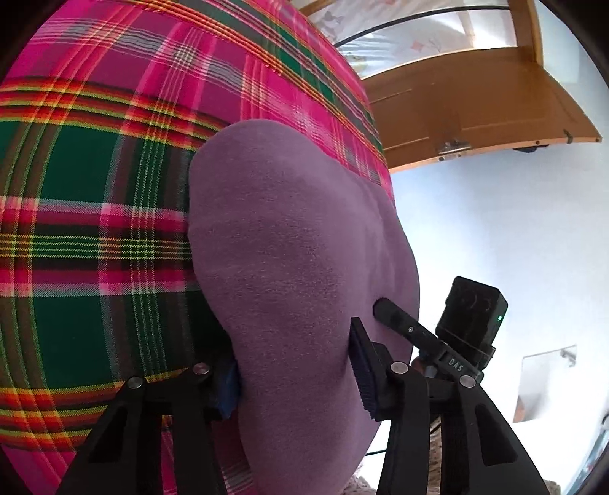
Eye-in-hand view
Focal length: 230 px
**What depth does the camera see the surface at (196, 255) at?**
0.103 m

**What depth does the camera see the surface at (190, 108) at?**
0.118 m

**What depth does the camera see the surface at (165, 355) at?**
0.096 m

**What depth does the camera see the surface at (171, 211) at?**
0.109 m

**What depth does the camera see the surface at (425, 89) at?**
0.954 m

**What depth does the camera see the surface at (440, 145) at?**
0.905 m

